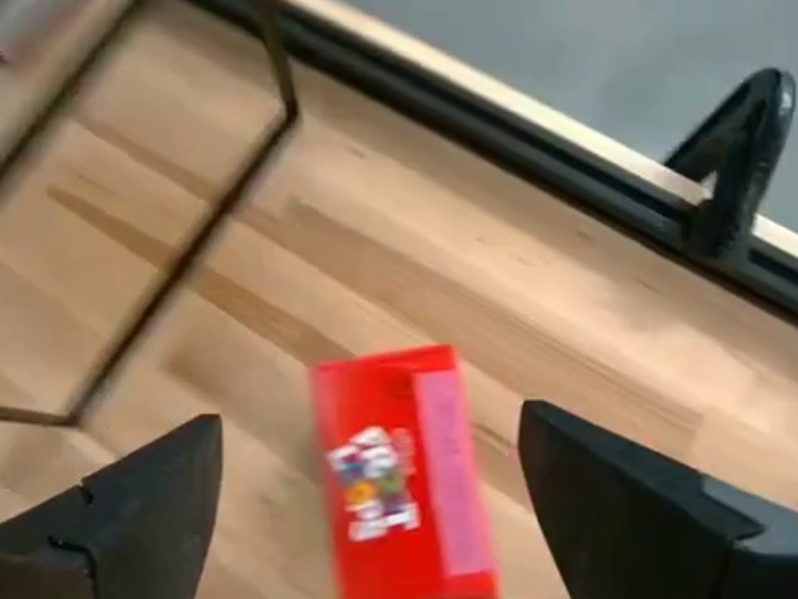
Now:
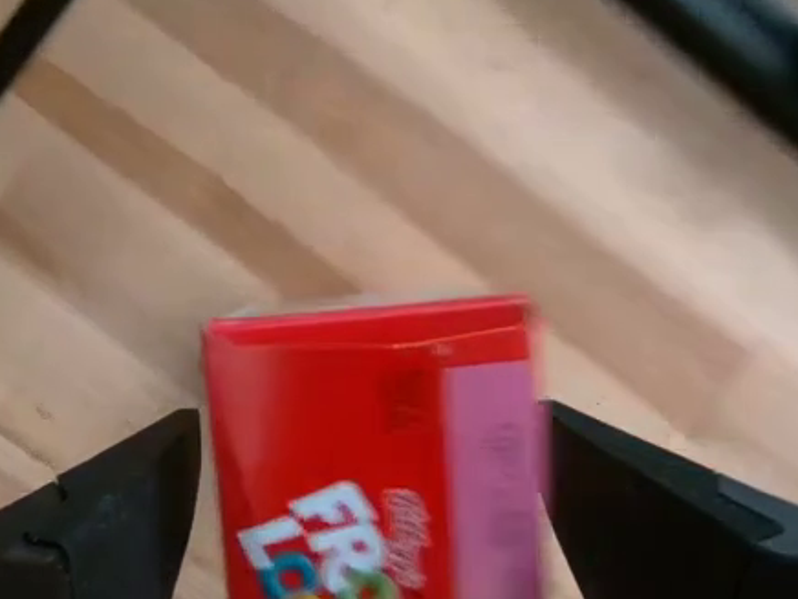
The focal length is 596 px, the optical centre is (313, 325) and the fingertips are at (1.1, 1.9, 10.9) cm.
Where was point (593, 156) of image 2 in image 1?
[557, 290]
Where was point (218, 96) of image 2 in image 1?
[308, 276]
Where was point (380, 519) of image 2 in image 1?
[392, 442]
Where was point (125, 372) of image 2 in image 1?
[254, 455]
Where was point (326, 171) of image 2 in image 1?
[379, 317]
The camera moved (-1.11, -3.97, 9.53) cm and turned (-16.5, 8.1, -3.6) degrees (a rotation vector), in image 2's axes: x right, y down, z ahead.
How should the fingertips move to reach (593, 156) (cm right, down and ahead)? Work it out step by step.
In image 1: (557, 290)
Lens distortion: small
Without the rotation = (557, 290) rotated by (16.5, -8.1, 3.6) degrees = (481, 129)
Shift in x = 481 − 593 = -112 px
Pixels from centre = 481 − 313 = 168 px
Depth = (focal length × move right − pixels from centre × move ahead) / shift = (596 × (-1.11) − 168 × 9.53) / (-112) = (-661.56 − 1601.04) / (-112) = -2262.6 / (-112) = 20.2 cm
Right of the camera = (x − centre x) × depth / focal length = (593 − 313) × 20.2 / 596 = 9.5 cm
Down from the camera = (y − centre y) × depth / focal length = (156 − 325) × 20.2 / 596 = -5.7 cm
From the fingertips = (right, down, depth) − fingertips = (9.5, -5.7, 20.2) − (1.1, 1.9, 10.9) = (8.4, -7.6, 9.3) cm
Would closing now pinch that exact spot? no
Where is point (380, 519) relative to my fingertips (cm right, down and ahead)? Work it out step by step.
In image 1: (392, 442)
Lens distortion: small
Without the rotation = (392, 442) rotated by (16.5, -8.1, 3.6) degrees = (304, 270)
Shift in y = 270 − 519 = -249 px
Pixels from centre = 270 − 325 = -55 px
Depth = (focal length × move down − pixels from centre × move ahead) / shift = (596 × (-3.97) − (-55) × 9.53) / (-249) = (-2366.12 − (-524.15)) / (-249) = -1841.97 / (-249) = 7.4 cm
Right of the camera = (x − centre x) × depth / focal length = (380 − 313) × 7.4 / 596 = 0.8 cm
Down from the camera = (y − centre y) × depth / focal length = (519 − 325) × 7.4 / 596 = 2.4 cm
From the fingertips = (right, down, depth) − fingertips = (0.8, 2.4, 7.4) − (1.1, 1.9, 10.9) = (-0.3, 0.5, -3.5) cm
Would closing now pinch that exact spot? maybe
